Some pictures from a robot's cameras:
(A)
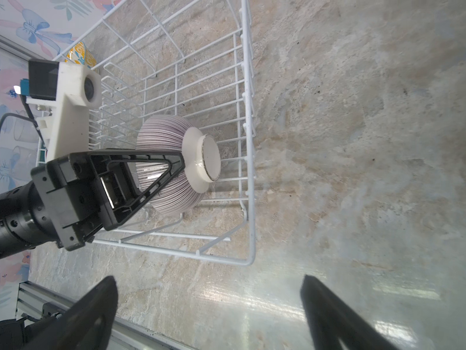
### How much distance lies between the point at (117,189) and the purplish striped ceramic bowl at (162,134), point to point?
7 cm

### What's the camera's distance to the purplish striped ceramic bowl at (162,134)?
20 cm

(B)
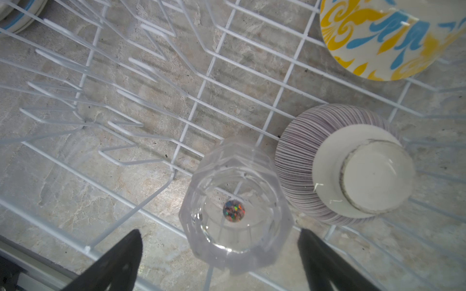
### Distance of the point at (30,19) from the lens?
21 cm

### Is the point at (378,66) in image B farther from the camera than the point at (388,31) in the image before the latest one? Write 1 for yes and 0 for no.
0

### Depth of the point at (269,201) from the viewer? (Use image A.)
26 cm

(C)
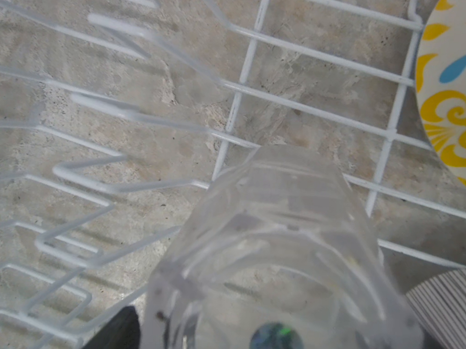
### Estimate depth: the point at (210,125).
19 cm

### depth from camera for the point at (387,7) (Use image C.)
16 cm

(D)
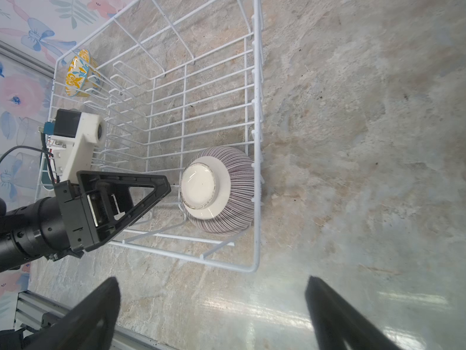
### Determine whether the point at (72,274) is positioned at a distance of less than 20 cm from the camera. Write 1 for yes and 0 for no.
0

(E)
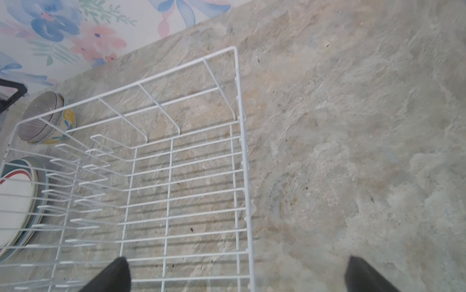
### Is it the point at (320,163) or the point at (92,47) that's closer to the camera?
the point at (320,163)

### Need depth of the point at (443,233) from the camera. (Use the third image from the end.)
17 cm

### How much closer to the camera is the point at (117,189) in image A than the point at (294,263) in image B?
4 cm

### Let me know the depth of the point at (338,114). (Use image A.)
24 cm

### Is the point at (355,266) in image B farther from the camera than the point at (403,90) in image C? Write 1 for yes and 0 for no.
1

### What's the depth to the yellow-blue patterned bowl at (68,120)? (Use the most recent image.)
54 cm

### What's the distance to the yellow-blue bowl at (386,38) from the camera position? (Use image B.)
13 cm

